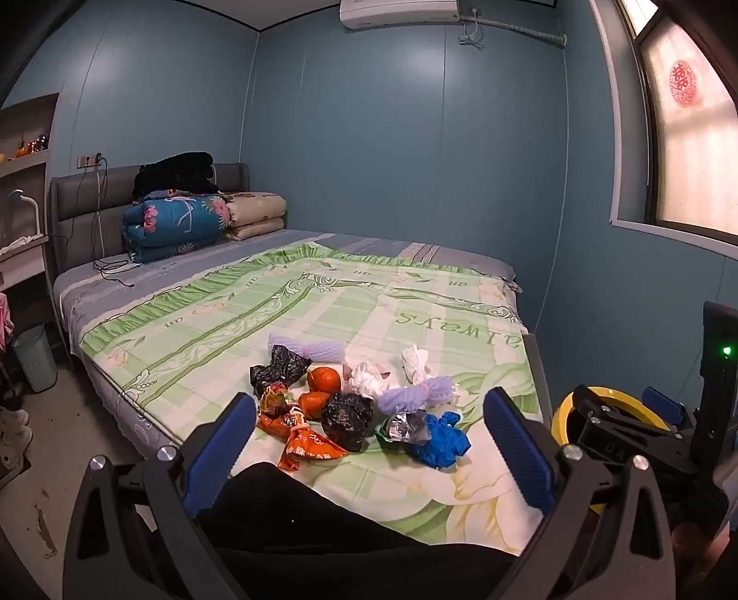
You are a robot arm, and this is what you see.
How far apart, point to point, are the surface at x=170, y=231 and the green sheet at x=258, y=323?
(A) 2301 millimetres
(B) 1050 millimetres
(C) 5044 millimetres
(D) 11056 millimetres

B

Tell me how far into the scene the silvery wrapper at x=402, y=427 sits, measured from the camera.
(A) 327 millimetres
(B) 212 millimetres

A

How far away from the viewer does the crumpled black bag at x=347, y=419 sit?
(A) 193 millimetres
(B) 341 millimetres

B

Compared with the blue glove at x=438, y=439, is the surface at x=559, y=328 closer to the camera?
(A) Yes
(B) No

B

